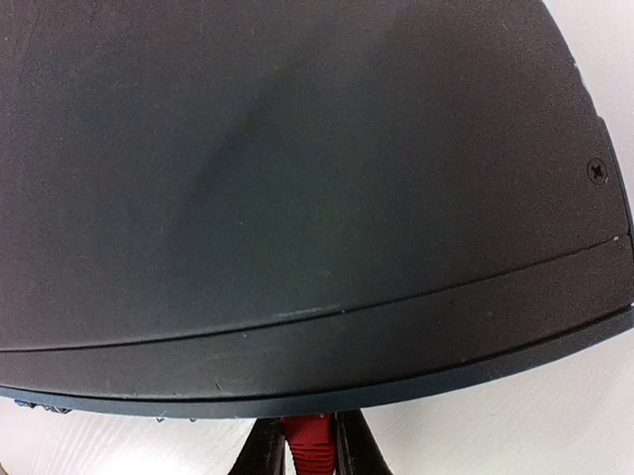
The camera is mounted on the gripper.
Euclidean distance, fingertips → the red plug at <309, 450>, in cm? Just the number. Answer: 2.3
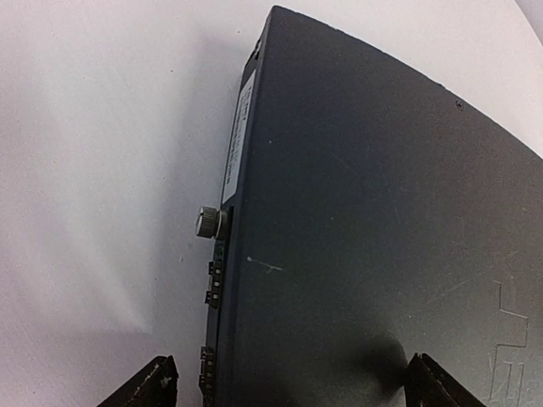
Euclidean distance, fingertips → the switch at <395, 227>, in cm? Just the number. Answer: 6.0
